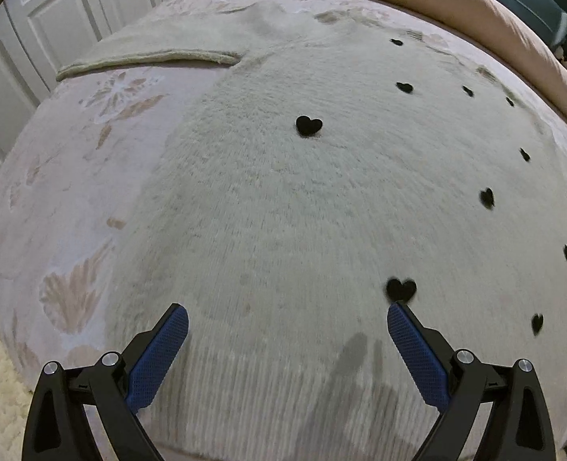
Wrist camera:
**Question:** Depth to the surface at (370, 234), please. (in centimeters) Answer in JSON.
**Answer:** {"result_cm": 15.3}

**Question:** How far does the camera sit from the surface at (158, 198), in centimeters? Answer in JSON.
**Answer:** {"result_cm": 15.5}

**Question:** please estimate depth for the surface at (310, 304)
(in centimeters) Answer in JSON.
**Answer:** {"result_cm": 13.5}

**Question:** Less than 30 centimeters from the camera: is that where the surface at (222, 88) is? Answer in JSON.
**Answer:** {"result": true}

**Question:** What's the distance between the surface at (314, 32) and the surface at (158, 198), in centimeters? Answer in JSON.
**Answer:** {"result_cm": 30.5}

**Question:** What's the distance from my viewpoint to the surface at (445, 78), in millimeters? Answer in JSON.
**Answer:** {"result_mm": 248}

